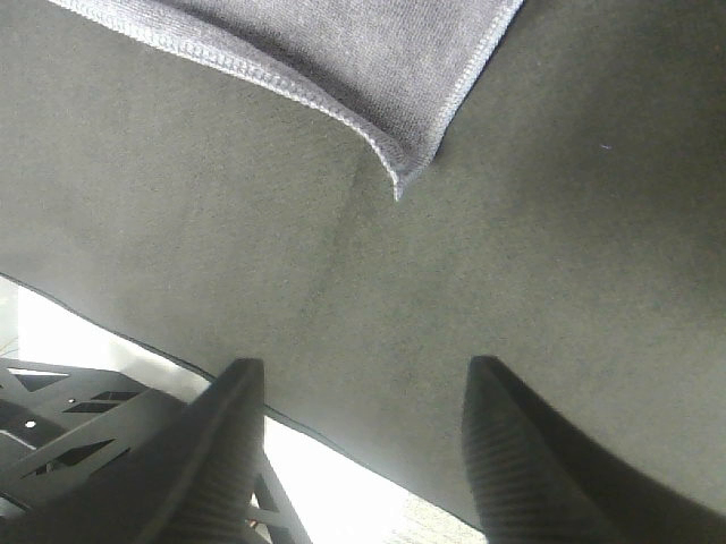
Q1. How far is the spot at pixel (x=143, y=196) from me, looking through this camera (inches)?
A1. 11in

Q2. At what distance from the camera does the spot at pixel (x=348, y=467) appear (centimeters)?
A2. 32cm

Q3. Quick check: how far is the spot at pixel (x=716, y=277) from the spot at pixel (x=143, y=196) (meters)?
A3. 0.26m

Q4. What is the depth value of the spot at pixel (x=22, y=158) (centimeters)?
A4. 31cm

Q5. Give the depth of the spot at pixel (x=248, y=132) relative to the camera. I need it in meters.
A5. 0.26m

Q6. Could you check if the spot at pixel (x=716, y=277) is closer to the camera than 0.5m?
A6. yes

